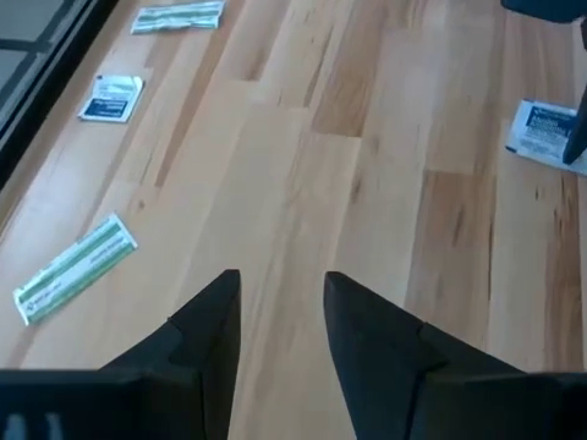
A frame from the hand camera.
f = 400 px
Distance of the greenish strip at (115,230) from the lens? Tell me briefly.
29.0 centimeters.
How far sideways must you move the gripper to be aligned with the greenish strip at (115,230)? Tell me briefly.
From here, 11.1 centimeters to the left.
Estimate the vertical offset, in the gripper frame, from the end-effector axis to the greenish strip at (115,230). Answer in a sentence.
Shift 4.8 centimeters down.
